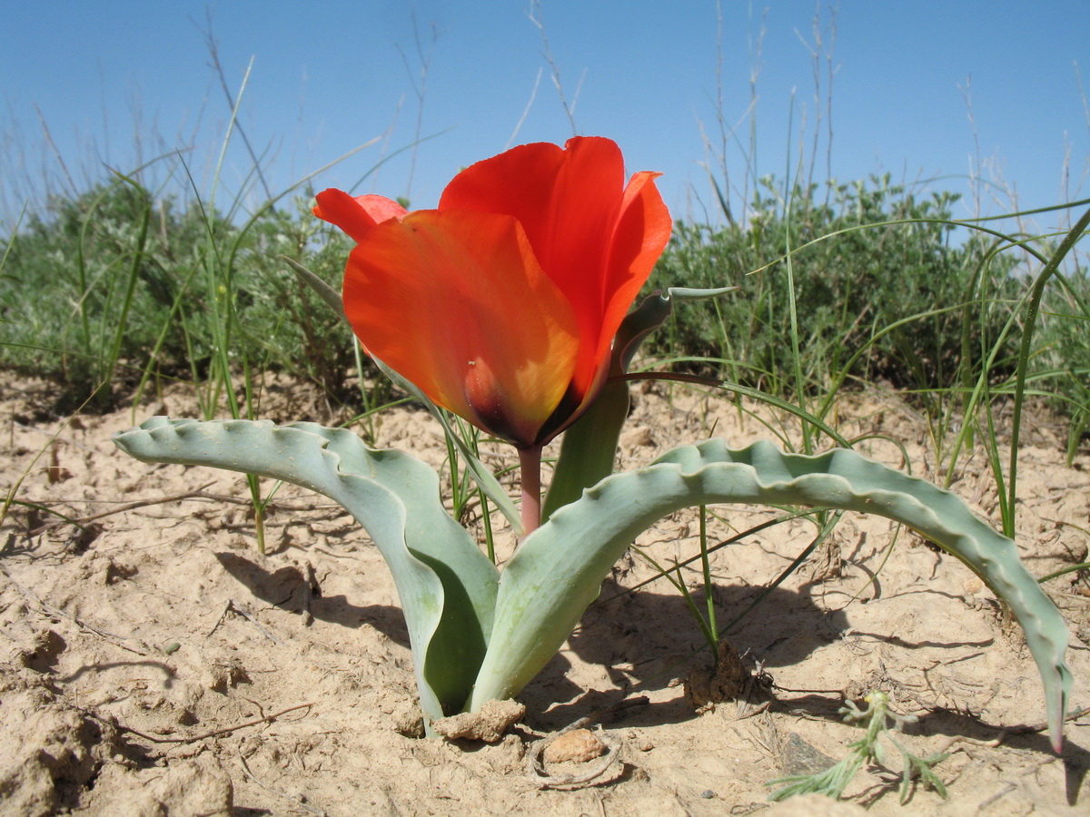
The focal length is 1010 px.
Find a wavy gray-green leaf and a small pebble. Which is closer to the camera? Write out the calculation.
Wavy gray-green leaf: at (750, 479), depth: about 19.3 cm
Small pebble: at (574, 747), depth: about 23.5 cm
Depths: 19.3 < 23.5
Closer to the camera: wavy gray-green leaf
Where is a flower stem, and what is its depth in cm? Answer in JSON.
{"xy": [530, 487], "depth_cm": 23.6}
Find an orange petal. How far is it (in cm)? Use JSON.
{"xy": [559, 221], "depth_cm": 20.6}
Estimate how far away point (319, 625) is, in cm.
30.4
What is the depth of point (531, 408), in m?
0.218
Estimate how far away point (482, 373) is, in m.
0.215
